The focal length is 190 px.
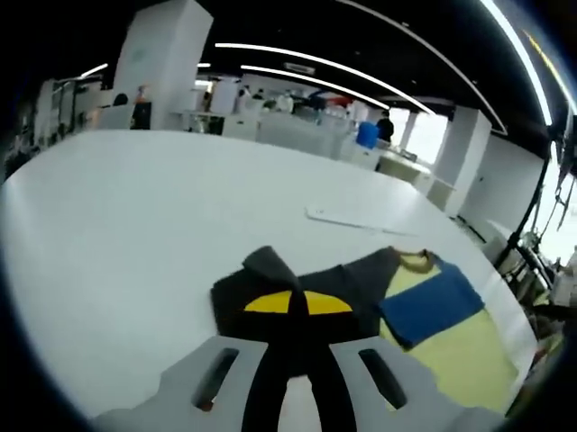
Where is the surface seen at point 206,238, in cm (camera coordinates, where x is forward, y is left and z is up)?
(27.5, 14.1, -4.0)

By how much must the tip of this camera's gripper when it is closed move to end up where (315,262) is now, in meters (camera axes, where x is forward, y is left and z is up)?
(0.166, -0.032, -0.026)

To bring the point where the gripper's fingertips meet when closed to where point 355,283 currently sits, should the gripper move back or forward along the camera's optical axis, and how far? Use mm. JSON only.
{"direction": "forward", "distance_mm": 133}

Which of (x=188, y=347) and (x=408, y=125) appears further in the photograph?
(x=408, y=125)

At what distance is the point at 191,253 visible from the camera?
0.802 feet

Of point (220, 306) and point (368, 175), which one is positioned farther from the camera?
point (368, 175)

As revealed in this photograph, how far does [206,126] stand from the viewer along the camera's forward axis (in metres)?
2.145

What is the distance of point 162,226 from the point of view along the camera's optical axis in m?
0.270

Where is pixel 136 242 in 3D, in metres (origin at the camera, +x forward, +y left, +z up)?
(0.222, 0.253, -0.047)

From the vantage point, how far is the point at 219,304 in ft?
0.608

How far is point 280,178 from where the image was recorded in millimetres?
539

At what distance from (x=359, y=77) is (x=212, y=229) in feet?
19.264

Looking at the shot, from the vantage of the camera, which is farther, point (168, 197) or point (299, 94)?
point (299, 94)

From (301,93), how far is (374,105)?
240.7 centimetres

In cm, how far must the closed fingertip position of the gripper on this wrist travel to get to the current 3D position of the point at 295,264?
15.4

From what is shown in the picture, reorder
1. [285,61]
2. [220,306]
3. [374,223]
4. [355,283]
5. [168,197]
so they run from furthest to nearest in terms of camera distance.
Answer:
1. [285,61]
2. [374,223]
3. [168,197]
4. [355,283]
5. [220,306]

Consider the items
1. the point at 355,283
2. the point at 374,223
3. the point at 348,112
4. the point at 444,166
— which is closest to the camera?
the point at 355,283

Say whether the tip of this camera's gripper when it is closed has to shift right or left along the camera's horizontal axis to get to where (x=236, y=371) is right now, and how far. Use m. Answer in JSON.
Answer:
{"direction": "left", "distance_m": 0.017}

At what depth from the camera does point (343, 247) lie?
1.112ft

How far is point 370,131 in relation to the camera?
7.339ft

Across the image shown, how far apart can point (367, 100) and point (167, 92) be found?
18.585 ft

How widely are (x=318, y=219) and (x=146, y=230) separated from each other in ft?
1.101

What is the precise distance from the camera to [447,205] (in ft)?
9.981

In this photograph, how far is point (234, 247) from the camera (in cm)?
27.6

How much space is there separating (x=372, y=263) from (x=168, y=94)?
2.706 m

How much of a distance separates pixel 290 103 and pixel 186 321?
5.874m

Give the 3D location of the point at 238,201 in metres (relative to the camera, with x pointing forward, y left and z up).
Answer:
(0.388, 0.122, 0.025)
